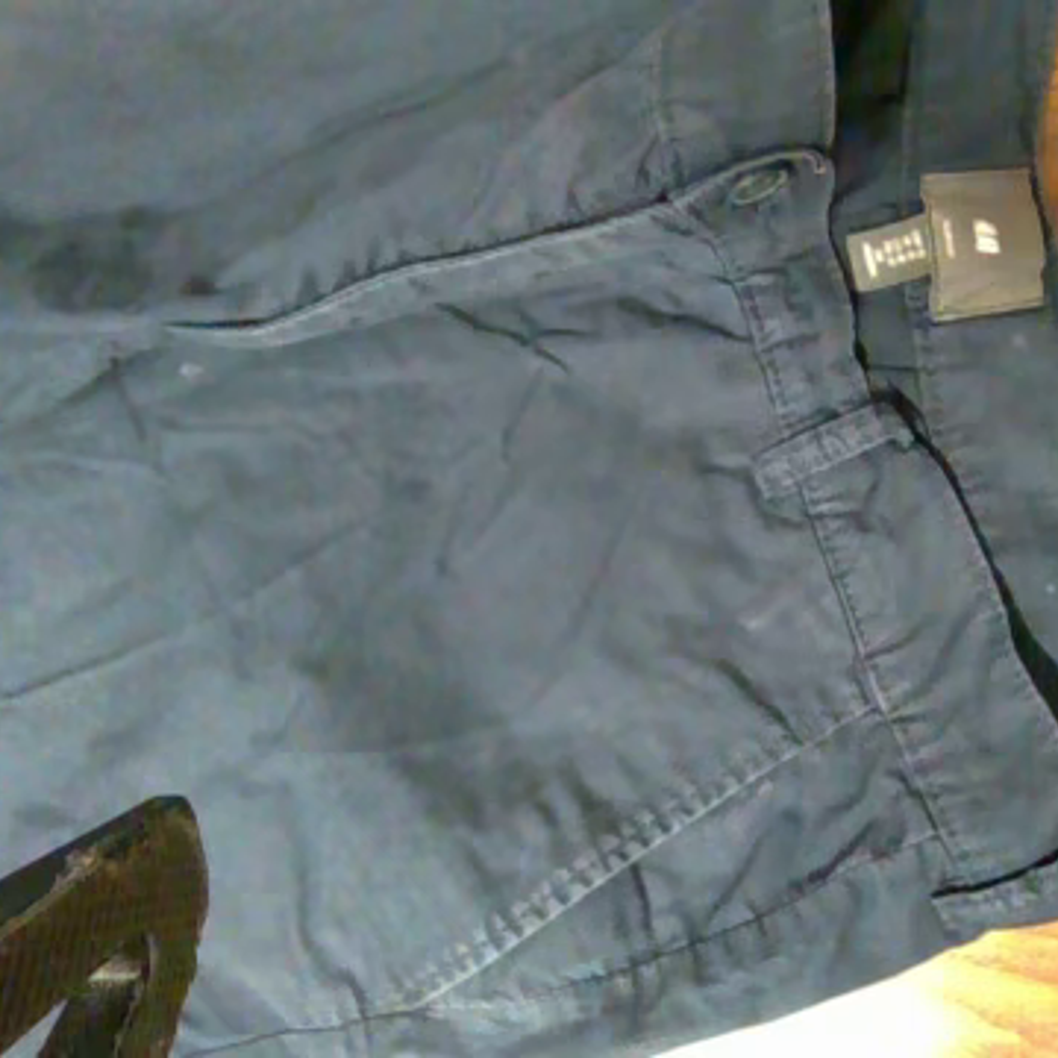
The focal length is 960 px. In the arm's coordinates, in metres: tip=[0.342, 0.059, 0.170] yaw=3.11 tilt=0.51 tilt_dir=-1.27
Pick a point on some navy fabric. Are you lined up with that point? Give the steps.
Navy fabric: pixel (383, 495)
Going straight down, the gripper lands at: (769, 680)
Error right in the picture: about -0.120 m
Error up in the picture: about 0.054 m
Picture right, in the arm's axes = (cos(yaw), sin(yaw)) = (cos(3.11), sin(3.11)) = (-1.000, 0.032)
Picture up, in the arm's axes = (-sin(yaw), cos(yaw)) = (-0.032, -1.000)
Move = error right * picture right + error up * picture up = -0.120 * (-1.000, 0.032) + 0.054 * (-0.032, -1.000) = (0.118, -0.058) m
Goal = tip + move = (0.342, 0.059) + (0.118, -0.058) = (0.460, 0.001) m
Distance to move = sqrt(0.118^2 + (-0.058)^2) = 0.131 m
Lined up (within 0.02 m)? 0.131 >= 0.02, so no
